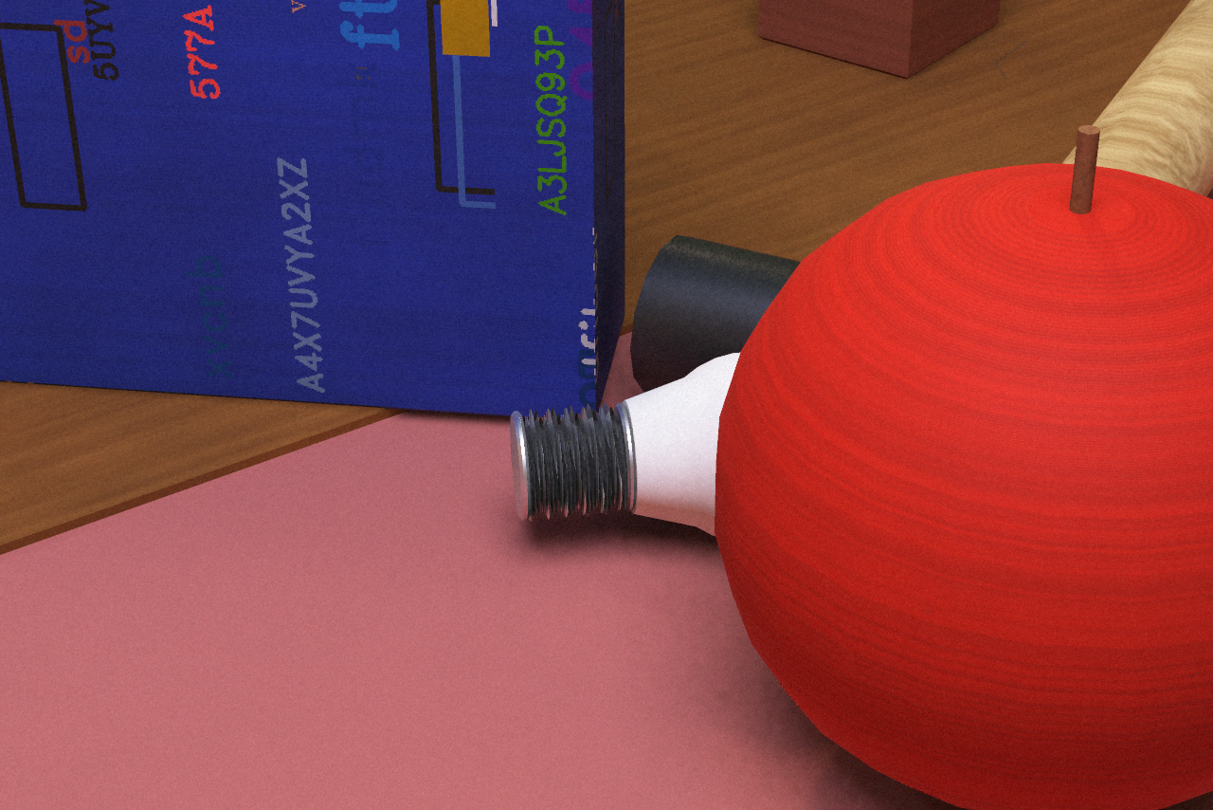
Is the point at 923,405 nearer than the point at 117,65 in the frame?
Yes

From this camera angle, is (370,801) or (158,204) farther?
(158,204)

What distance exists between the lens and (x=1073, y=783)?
259mm

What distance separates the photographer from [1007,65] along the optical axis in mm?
495

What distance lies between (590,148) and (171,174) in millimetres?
67

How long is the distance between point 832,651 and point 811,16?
0.262m

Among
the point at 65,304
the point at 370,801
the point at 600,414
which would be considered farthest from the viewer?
the point at 65,304

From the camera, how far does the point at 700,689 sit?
313mm

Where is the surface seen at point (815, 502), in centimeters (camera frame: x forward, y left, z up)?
(25.8, -2.4, -1.1)

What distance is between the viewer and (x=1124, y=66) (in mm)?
495

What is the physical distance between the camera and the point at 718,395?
328 millimetres

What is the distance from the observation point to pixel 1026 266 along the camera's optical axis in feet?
0.841

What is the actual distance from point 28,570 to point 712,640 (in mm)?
103

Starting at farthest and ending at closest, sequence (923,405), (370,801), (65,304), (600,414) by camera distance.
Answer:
(65,304) → (600,414) → (370,801) → (923,405)

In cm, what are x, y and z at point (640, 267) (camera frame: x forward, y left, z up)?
(41.6, -0.6, 2.5)

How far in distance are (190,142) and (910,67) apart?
0.190 meters

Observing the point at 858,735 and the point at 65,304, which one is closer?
the point at 858,735

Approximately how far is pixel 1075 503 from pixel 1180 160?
0.176 meters

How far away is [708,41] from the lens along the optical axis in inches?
20.02

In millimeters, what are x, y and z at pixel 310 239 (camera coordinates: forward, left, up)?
(358, 47, 26)

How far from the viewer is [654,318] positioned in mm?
360

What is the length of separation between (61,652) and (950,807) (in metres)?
0.126

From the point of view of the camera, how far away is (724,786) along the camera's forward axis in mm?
295
